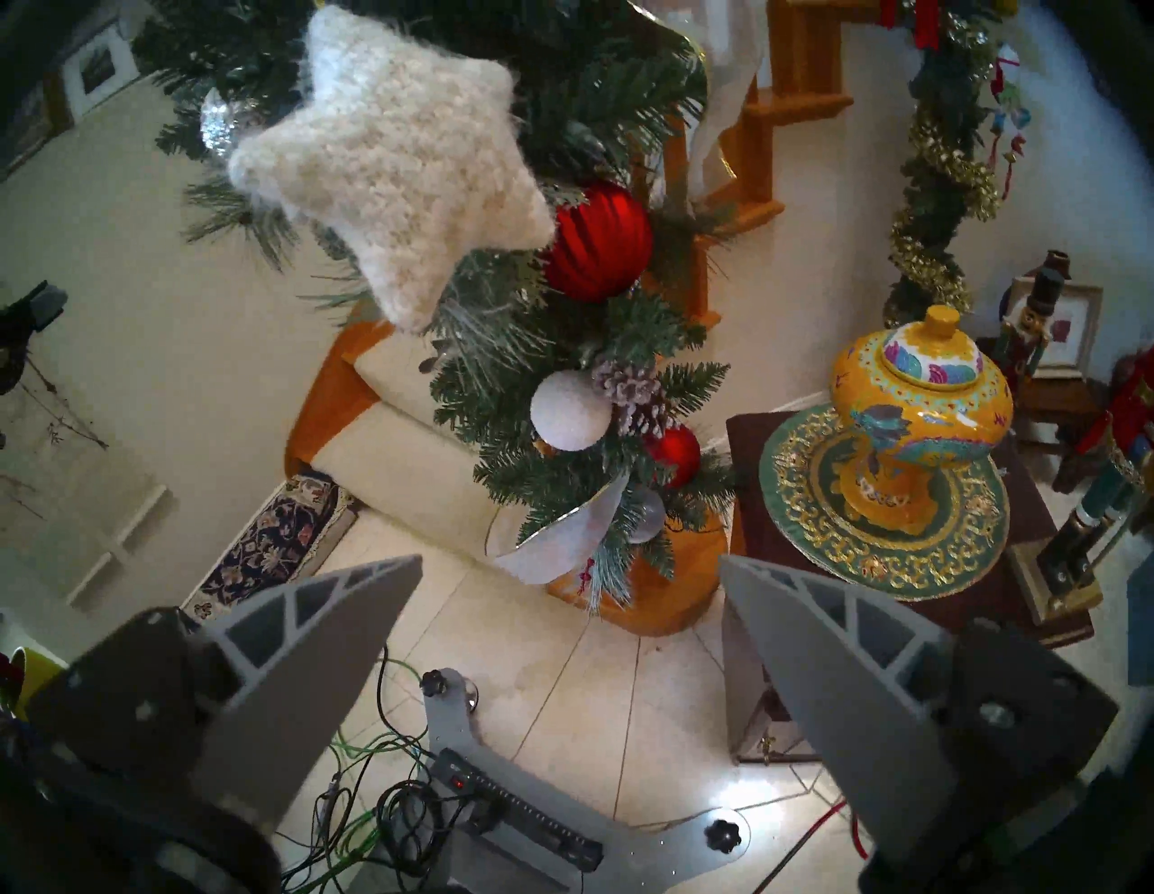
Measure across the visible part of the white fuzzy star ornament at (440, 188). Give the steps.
True size: about 9.7 cm
Opposite edges: (311, 76), (511, 249)
Size in pixels = sqrt((511 - 311)^2 + (249 - 76)^2) = 264 px
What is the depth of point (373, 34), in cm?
12.3
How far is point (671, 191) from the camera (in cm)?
27.9
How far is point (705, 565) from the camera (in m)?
0.95
